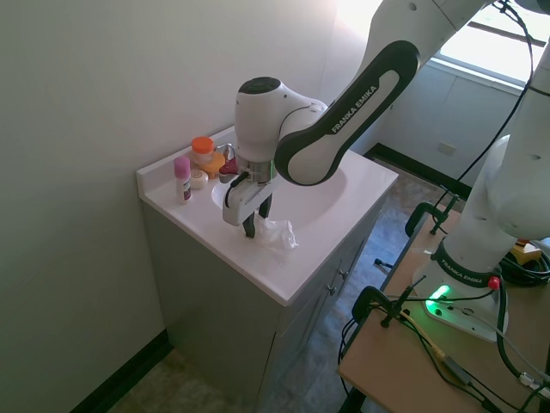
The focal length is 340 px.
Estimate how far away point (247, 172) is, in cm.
63.6
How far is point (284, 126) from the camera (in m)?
0.572
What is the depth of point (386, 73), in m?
0.445
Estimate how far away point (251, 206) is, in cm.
68.0
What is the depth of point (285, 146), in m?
0.513
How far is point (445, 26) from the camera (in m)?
0.438
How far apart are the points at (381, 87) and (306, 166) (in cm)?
15.0
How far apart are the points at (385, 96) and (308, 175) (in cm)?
15.5
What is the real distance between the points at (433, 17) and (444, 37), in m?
0.037
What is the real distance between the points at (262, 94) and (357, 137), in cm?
16.7
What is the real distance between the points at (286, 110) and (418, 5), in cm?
23.7
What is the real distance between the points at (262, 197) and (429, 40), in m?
0.405
